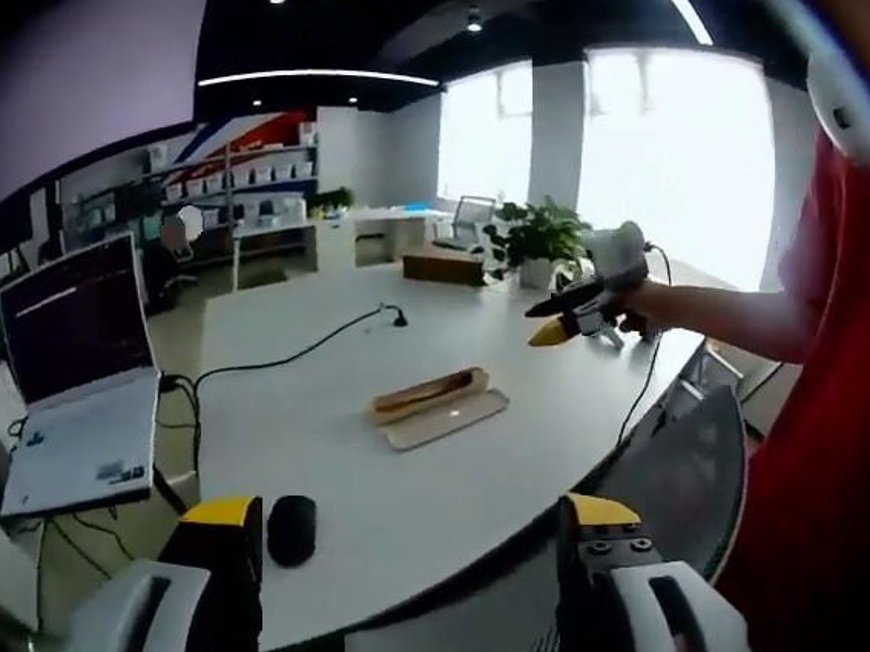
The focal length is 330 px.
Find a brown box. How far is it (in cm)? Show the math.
Pixel: (428, 263)
Endpoints: (402, 260), (483, 269)
Size in the image = √((483 - 402)² + (269 - 260)²) = 81 px
Real size ≈ 30.7 cm
Distance from the camera = focal length × real size / size in the image = 330 × 30.7 / 81 = 125.1 cm
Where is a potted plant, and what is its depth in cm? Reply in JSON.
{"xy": [542, 237], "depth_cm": 108.9}
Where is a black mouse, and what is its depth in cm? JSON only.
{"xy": [292, 520], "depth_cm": 33.6}
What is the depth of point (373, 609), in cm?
26.8
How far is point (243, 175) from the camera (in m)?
4.204
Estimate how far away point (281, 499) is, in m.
0.368
